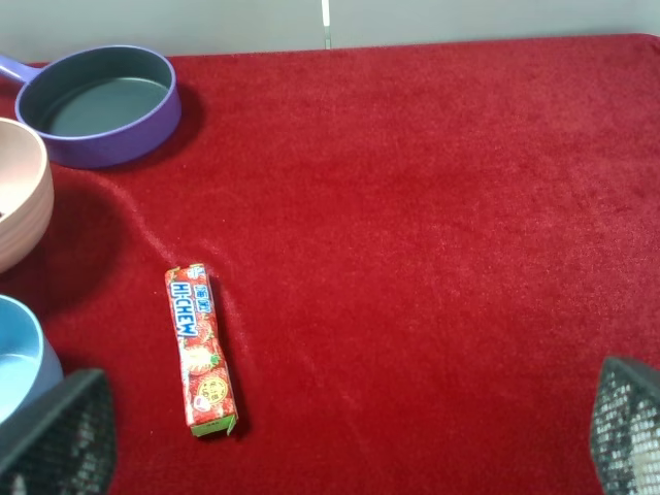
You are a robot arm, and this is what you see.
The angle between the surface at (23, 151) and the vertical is 18 degrees.
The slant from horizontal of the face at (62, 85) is 74 degrees.
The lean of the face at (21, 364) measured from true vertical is 84 degrees.
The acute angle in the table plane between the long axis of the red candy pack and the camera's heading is 13 degrees.
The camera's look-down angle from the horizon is 49 degrees.
